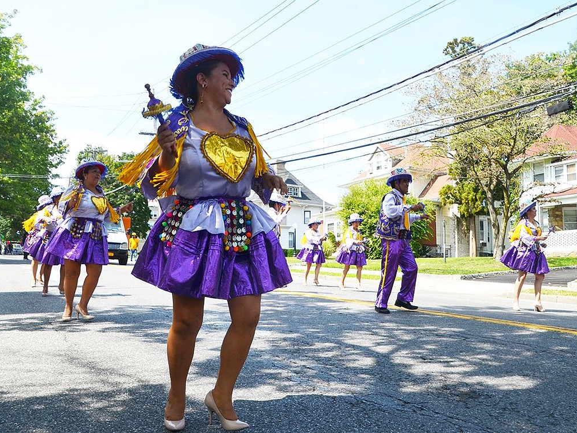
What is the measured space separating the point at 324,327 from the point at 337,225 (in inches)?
1869

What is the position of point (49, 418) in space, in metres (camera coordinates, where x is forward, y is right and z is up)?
(3.12, -1.34, -1.13)

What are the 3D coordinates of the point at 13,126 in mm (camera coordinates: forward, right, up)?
(32773, -16168, 5315)

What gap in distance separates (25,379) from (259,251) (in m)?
2.20

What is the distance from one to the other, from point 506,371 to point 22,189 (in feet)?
118

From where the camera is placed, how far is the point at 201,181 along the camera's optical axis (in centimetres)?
315

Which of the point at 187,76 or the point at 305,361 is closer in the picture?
the point at 187,76

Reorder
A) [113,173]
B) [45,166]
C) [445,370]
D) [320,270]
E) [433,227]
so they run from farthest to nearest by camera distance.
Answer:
1. [113,173]
2. [433,227]
3. [45,166]
4. [320,270]
5. [445,370]

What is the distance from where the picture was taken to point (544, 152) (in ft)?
100.0

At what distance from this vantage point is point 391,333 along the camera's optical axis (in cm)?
598

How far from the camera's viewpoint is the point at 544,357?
15.5 ft

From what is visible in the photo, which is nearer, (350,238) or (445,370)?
(445,370)

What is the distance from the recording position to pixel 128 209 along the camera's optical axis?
22.9 feet

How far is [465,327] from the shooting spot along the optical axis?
6419 mm

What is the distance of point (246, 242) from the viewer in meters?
3.08

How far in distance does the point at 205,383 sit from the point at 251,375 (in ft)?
1.31

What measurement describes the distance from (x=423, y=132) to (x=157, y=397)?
1631 centimetres

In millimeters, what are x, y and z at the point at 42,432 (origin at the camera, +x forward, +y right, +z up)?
(2894, -1276, -1122)

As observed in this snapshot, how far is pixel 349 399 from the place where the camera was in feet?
11.5

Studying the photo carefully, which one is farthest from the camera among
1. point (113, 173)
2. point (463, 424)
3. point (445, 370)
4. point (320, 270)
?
point (113, 173)

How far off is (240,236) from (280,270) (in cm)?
30

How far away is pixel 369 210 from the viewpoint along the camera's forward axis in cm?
4050

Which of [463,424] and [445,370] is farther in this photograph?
[445,370]
